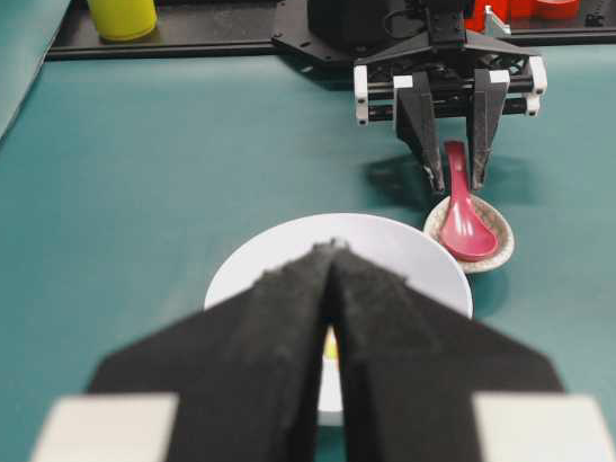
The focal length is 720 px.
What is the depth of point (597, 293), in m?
0.476
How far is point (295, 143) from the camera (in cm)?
63.7
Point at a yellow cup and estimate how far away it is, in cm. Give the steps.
Position in the image: (118, 2)
Endpoints: (89, 8), (155, 8)
Span in pixels = 155 - 89 = 66 px
True span ≈ 7.2 cm
Depth = focal length · true span / span in pixels = 720 · 7.2 / 66 = 78.5 cm
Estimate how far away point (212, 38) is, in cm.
80.2
